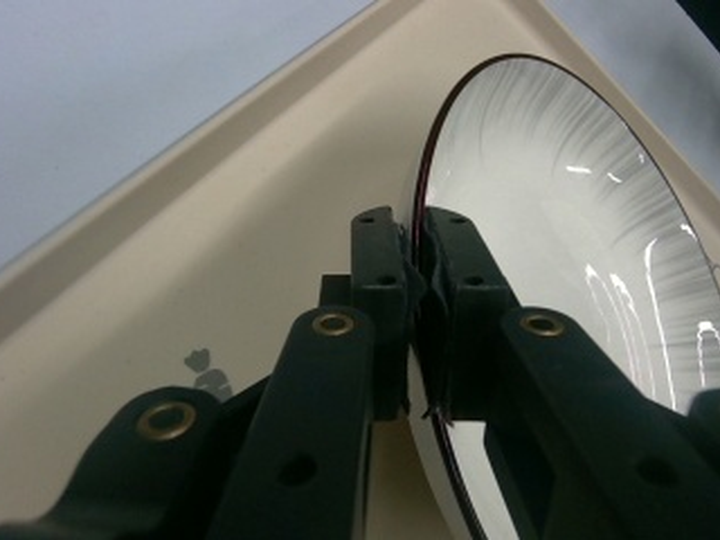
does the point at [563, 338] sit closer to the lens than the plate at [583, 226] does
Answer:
yes
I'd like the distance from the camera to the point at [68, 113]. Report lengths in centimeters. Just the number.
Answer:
13.3
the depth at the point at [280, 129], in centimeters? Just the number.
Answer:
16.1
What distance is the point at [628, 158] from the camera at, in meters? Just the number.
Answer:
0.194
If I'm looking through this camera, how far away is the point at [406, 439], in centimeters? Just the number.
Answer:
14.1
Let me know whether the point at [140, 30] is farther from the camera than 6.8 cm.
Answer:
yes
